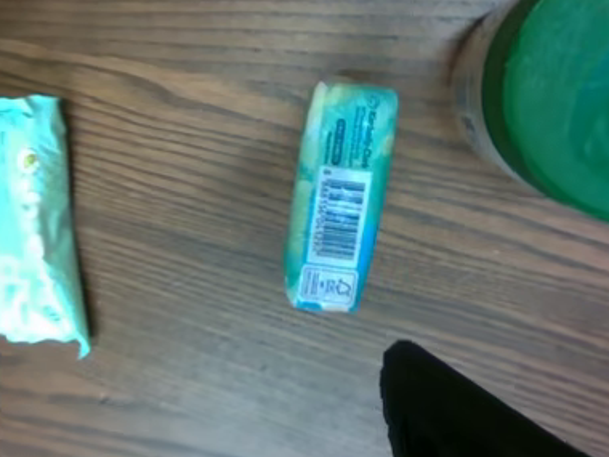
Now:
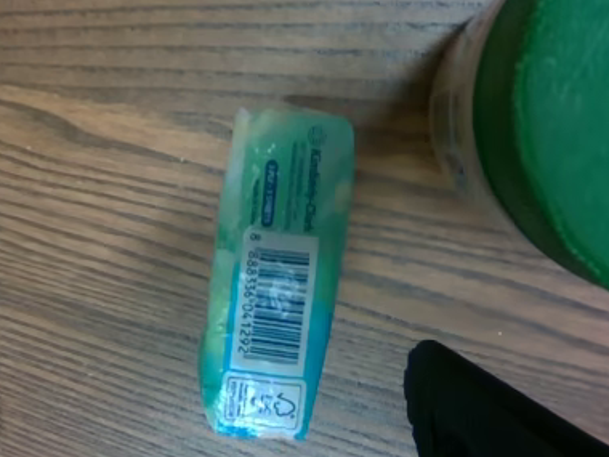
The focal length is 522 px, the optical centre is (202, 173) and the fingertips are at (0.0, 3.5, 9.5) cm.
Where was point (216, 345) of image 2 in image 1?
[297, 246]
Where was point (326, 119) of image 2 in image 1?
[379, 90]
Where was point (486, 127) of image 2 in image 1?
[487, 100]
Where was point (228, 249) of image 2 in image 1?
[307, 180]
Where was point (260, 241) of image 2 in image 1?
[330, 174]
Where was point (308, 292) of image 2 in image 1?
[362, 210]
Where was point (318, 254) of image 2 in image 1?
[370, 184]
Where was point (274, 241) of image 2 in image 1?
[340, 174]
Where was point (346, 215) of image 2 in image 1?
[390, 158]
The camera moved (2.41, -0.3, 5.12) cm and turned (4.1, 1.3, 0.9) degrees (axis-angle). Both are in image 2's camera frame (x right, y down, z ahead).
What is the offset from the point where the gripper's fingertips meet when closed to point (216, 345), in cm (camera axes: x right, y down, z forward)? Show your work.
In image 1: (297, 246)
Lens distortion: small
Corrected for the turn = (297, 246) rotated by (-4.1, -1.3, -0.9) degrees = (287, 283)
Disparity in x = 287 − 216 = 71 px
Pixels from centre = 287 − 202 = 85 px
Depth = (focal length × move right − pixels from centre × move ahead) ÷ disparity = (522 × 2.41 − 85 × 5.12) ÷ 71 = (1258.02 − 435.2) ÷ 71 = 822.82 ÷ 71 = 11.6 cm
Right of the camera = (x − centre x) × depth ÷ focal length = (216 − 202) × 11.6 ÷ 522 = 0.3 cm
Down from the camera = (y − centre y) × depth ÷ focal length = (345 − 173) × 11.6 ÷ 522 = 3.8 cm
Offset = (right, down, depth) − fingertips = (0.3, 3.8, 11.6) − (0.0, 3.5, 9.5) = (0.3, 0.3, 2.1) cm
If I closed now, would that point be between the fingertips? no
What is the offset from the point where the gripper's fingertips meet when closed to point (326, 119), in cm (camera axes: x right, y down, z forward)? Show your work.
In image 1: (379, 90)
Lens distortion: small
Corrected for the turn = (379, 90) rotated by (-4.1, -1.3, -0.9) degrees = (363, 126)
Disparity in x = 363 − 326 = 37 px
Pixels from centre = 363 − 202 = 161 px
Depth = (focal length × move right − pixels from centre × move ahead) ÷ disparity = (522 × 2.41 − 161 × 5.12) ÷ 37 = (1258.02 − 824.32) ÷ 37 = 433.7 ÷ 37 = 11.7 cm
Right of the camera = (x − centre x) × depth ÷ focal length = (326 − 202) × 11.7 ÷ 522 = 2.8 cm
Down from the camera = (y − centre y) × depth ÷ focal length = (119 − 173) × 11.7 ÷ 522 = -1.2 cm
Offset = (right, down, depth) − fingertips = (2.8, -1.2, 11.7) − (0.0, 3.5, 9.5) = (2.8, -4.7, 2.2) cm
If I closed now, would that point be between the fingertips? no
